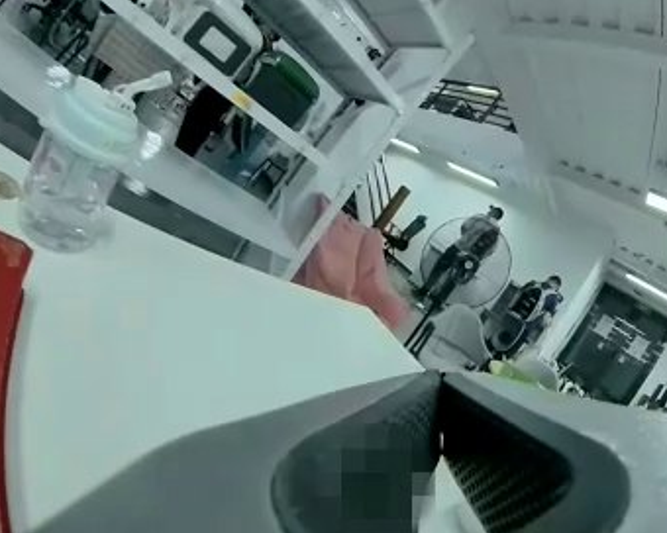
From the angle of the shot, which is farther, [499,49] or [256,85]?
[499,49]

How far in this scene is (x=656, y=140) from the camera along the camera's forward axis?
1281 millimetres

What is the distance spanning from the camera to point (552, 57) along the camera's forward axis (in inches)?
61.03

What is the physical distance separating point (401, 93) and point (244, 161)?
338.9 cm

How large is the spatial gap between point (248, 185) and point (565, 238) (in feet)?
14.513

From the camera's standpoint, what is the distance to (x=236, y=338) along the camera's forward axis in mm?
364

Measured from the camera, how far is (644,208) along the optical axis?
191.8 cm

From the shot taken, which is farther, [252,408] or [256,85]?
[256,85]

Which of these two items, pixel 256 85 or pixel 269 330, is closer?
pixel 269 330

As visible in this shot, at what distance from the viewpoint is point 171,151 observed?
1357 millimetres

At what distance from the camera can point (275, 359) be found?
1.224 ft

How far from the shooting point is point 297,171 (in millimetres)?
1740

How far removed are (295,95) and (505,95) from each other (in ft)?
6.684

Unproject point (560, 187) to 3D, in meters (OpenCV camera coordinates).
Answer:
(2.869, -1.007, 2.965)

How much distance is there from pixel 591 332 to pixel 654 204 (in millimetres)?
3541

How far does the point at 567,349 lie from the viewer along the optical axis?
4137 millimetres

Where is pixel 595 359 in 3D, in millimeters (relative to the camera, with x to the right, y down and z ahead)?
(4344, 1832, 3751)

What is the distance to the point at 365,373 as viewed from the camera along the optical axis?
463 millimetres

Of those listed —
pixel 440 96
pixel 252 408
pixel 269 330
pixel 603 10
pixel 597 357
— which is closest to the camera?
pixel 252 408

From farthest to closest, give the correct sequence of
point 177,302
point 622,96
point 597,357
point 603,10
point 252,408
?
point 597,357, point 622,96, point 603,10, point 177,302, point 252,408

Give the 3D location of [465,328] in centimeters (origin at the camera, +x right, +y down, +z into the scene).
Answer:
(82.5, 42.1, 176.9)

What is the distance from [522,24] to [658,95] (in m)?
1.161

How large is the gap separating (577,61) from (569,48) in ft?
1.197
